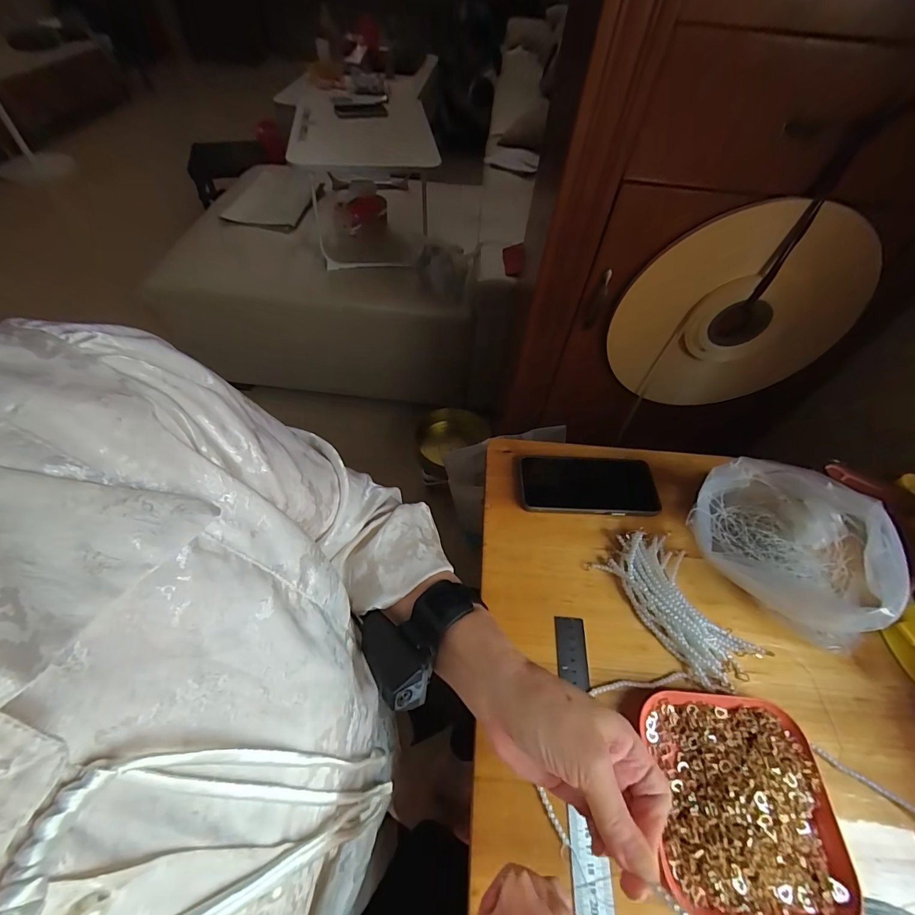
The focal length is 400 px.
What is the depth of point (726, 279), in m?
0.659
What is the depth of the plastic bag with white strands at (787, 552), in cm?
39.3
